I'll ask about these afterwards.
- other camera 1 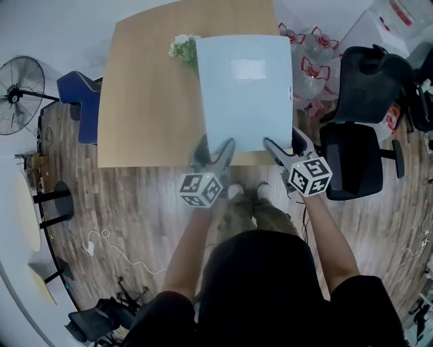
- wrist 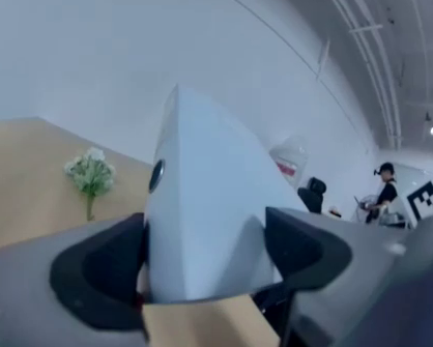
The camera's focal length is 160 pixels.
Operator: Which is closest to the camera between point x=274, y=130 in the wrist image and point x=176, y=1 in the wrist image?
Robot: point x=176, y=1 in the wrist image
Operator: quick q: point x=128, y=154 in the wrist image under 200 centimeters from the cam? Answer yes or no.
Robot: yes
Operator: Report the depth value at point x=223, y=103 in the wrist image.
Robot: about 95.9 centimeters
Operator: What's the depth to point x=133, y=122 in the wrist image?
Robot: about 77.5 centimeters
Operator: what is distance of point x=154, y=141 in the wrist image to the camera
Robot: about 86.8 centimeters
